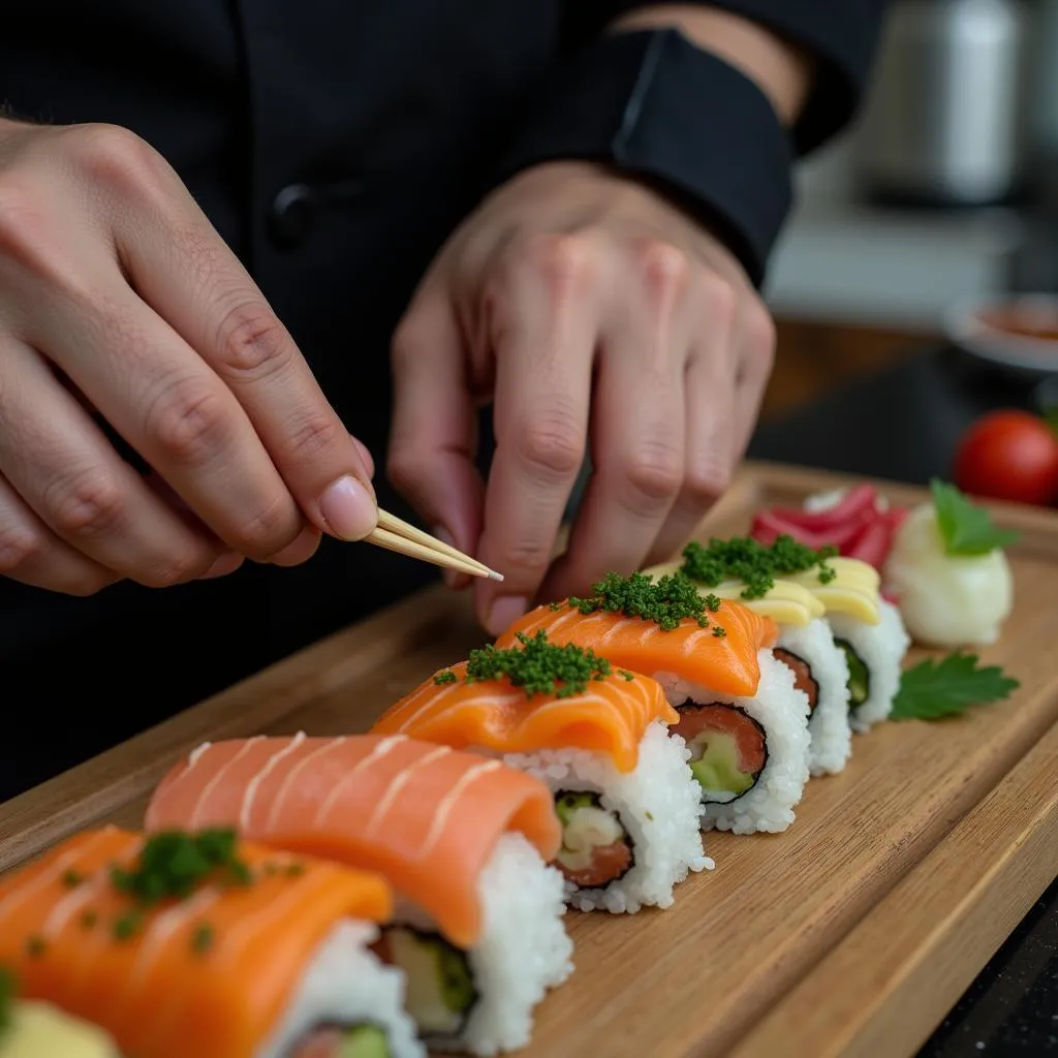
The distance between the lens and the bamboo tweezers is 40.7 centimetres.
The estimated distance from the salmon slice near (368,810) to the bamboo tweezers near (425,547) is 8.1 centimetres.
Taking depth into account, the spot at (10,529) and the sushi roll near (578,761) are 10.6 centimetres apart.
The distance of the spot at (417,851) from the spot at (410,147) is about 20.3 centimetres.
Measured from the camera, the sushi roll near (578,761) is 37.3 centimetres away.
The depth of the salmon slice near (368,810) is 33.8 centimetres.
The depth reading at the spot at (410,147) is 48.1 centimetres.
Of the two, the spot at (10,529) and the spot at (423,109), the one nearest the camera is the spot at (10,529).
